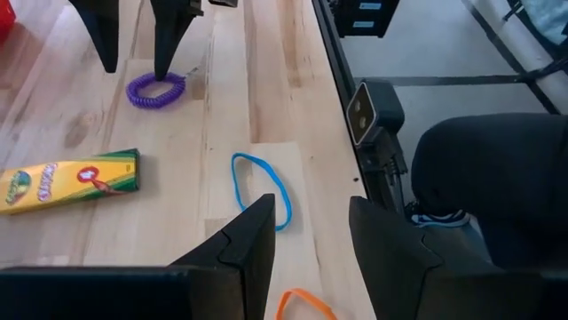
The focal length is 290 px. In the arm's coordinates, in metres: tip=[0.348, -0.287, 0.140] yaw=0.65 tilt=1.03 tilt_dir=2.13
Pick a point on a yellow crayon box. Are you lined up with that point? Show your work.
Yellow crayon box: pixel (54, 183)
Spot straight below the gripper: (274, 293)
Gap right in the image ≈ -0.172 m
Gap up in the image ≈ 0.068 m
Image right, in the arm's axes = (cos(yaw), sin(yaw)) = (cos(0.65), sin(0.65)) = (0.796, 0.605)
Image up, in the arm's axes = (-sin(yaw), cos(yaw)) = (-0.605, 0.796)
Move = gap right * image right + gap up * image up = -0.172 * (0.796, 0.605) + 0.068 * (-0.605, 0.796) = (-0.178, -0.050) m
Goal = tip + move = (0.348, -0.287) + (-0.178, -0.050) = (0.170, -0.337) m
Length of the move = sqrt((-0.178)^2 + (-0.050)^2) = 0.185 m
Lined up (within 0.02 m)? 0.185 >= 0.02, so no
